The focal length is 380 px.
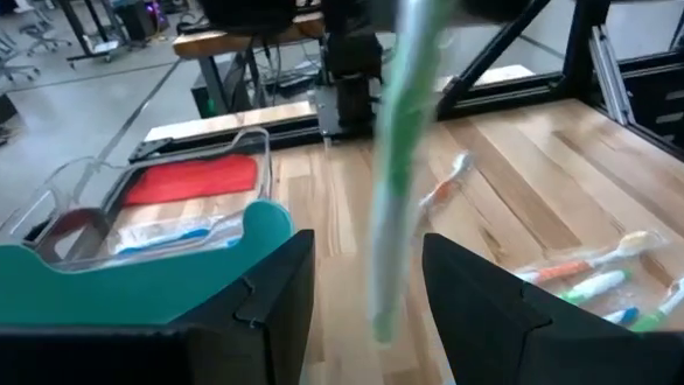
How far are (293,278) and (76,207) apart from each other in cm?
51.5

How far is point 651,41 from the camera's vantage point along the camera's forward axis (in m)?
0.82

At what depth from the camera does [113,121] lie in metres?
3.10

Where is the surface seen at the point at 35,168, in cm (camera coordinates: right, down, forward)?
(-217.4, -17.0, 262.6)

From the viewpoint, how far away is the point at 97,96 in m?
3.70

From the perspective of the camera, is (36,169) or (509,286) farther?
(36,169)

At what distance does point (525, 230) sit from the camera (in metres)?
0.40

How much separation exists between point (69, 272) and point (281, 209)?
0.671 feet

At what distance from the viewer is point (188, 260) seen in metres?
0.33

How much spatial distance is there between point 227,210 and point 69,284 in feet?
0.66

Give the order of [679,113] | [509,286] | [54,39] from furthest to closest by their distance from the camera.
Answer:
[54,39]
[679,113]
[509,286]

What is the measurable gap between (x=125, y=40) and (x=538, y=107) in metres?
4.98

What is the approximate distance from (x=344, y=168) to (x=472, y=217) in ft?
0.65

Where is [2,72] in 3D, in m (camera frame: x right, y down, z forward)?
(-3.597, -1.269, 3.917)

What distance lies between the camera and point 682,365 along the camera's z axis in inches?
1.42

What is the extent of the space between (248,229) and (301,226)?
13.9cm

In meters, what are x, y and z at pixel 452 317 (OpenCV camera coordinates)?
(0.025, 0.028, 0.086)

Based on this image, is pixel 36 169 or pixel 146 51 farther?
pixel 146 51

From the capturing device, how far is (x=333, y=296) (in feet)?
1.20

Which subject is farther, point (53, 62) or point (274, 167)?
point (53, 62)

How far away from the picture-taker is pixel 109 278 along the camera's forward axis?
0.33 m

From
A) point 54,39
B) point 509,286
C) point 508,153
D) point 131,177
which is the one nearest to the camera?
point 509,286

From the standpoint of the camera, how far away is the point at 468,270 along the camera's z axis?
0.265ft
